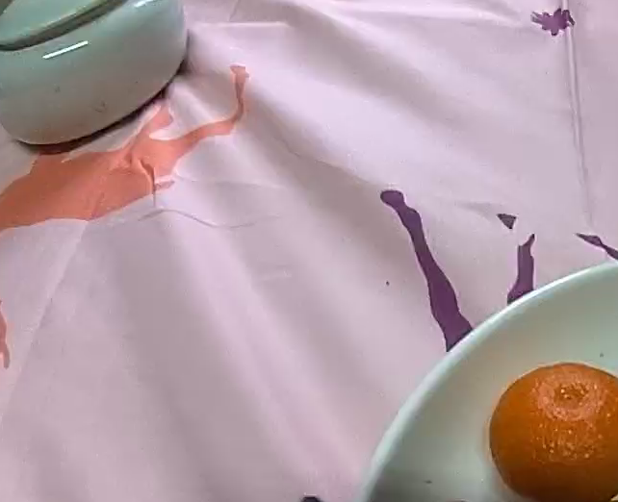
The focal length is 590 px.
Locate a pink tablecloth with one point.
Answer:
<304, 149>
Work out how far pixel <323, 494> is from the camera's viewpoint. Answer in a sentence.
Answer:
Pixel <323, 494> is at a depth of 7.0 inches.
How far away does pixel <407, 254> sit from the point where this was shot? Answer in a sentence.
Answer:
Seen from the camera, pixel <407, 254> lies at a depth of 9.2 inches.
